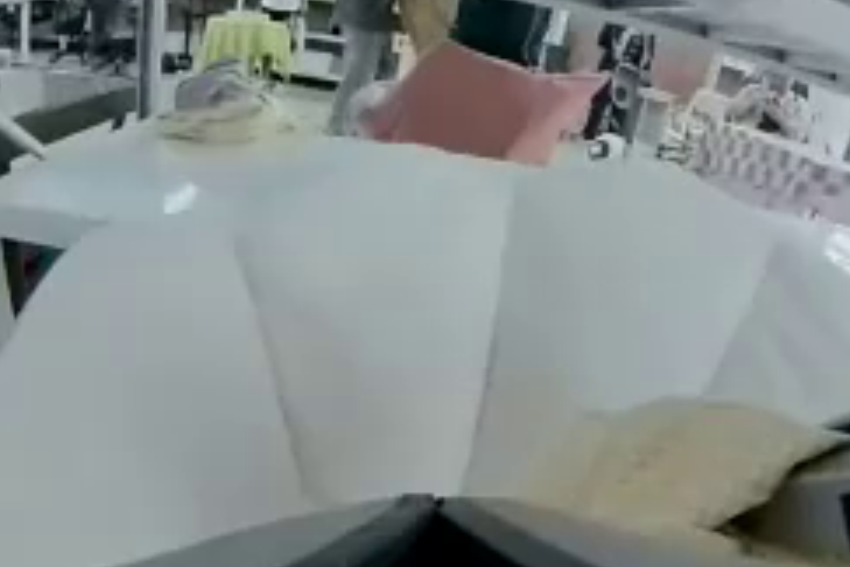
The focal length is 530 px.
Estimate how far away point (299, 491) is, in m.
0.389
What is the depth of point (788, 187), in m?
1.819
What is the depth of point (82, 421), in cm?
30.1
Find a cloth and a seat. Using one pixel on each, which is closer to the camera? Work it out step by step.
Cloth: pixel (250, 40), depth ~ 357.5 cm
Seat: pixel (397, 320), depth ~ 41.1 cm
Comparison: 41.1 < 357.5
Closer to the camera: seat
